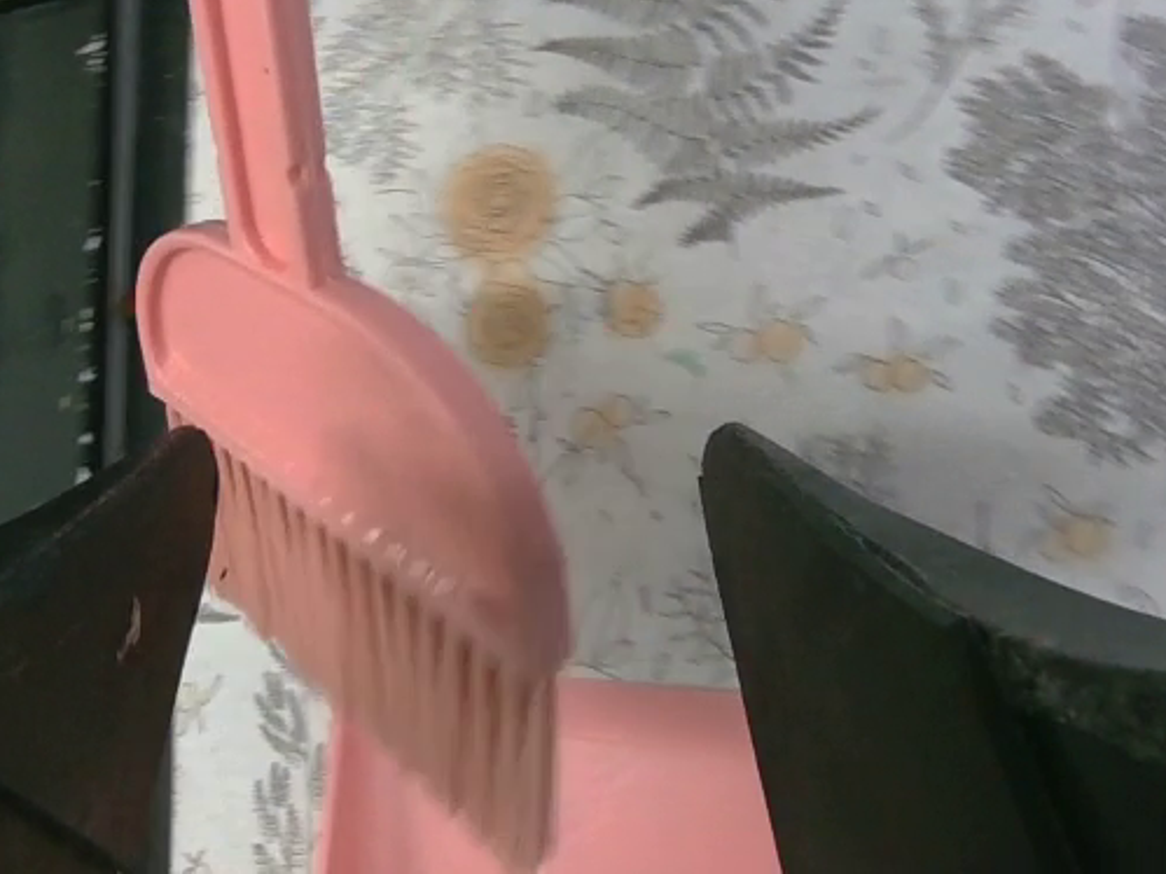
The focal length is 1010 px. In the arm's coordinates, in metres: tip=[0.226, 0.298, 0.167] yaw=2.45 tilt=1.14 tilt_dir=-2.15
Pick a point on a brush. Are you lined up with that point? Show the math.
Brush: pixel (337, 386)
Going straight down, the gripper lands at: (457, 448)
Offset right in the image ~ -0.022 m
Offset up in the image ~ 0.012 m
Image right, in the arm's axes = (cos(yaw), sin(yaw)) = (cos(2.45), sin(2.45)) = (-0.770, 0.638)
Image up, in the arm's axes = (-sin(yaw), cos(yaw)) = (-0.638, -0.770)
Move = offset right * image right + offset up * image up = -0.022 * (-0.770, 0.638) + 0.012 * (-0.638, -0.770) = (0.009, -0.023) m
Goal = tip + move = (0.226, 0.298) + (0.009, -0.023) = (0.235, 0.275) m
Length of the move = sqrt(0.009**2 + (-0.023)**2) = 0.025 m
Lined up (within 0.02 m)? 0.025 >= 0.02, so no
